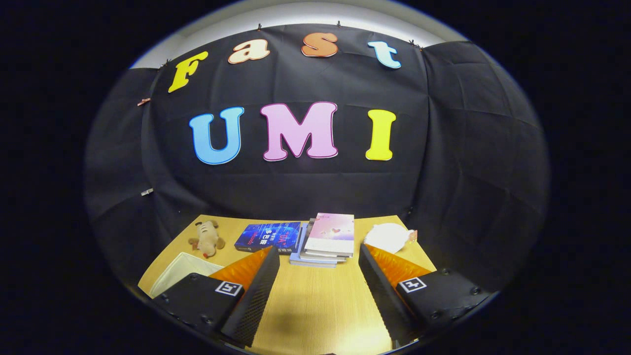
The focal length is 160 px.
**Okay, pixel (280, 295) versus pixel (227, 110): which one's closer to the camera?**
Pixel (280, 295)

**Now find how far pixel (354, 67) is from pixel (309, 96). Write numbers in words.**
Thirty-two centimetres

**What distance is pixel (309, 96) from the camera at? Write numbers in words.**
Sixty-six centimetres

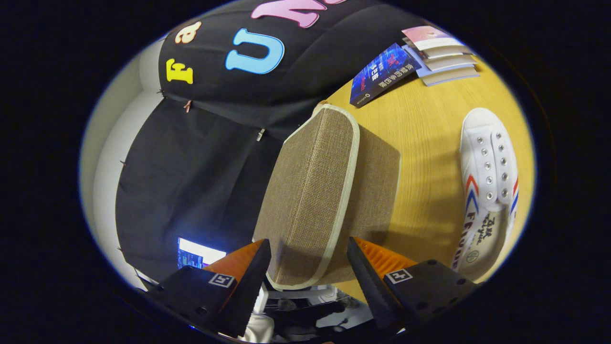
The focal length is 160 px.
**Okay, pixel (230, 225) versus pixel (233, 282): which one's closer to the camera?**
Pixel (233, 282)

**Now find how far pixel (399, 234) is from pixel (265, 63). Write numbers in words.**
Ninety-four centimetres

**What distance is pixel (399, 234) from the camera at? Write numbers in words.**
Twenty-one centimetres

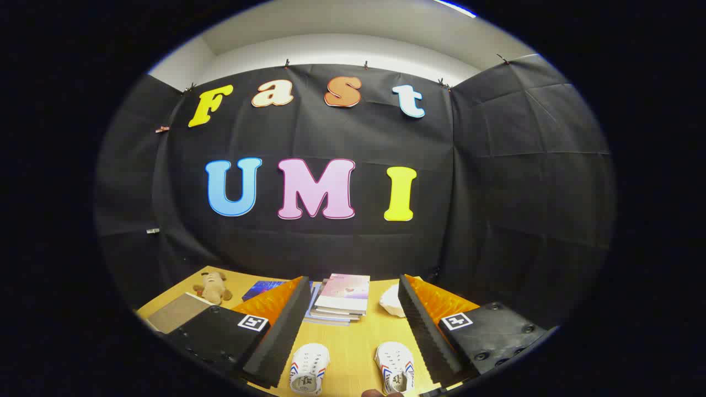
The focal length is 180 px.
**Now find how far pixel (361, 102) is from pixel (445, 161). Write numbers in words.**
Fifty-nine centimetres

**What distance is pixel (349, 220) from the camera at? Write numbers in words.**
Eighty-six centimetres

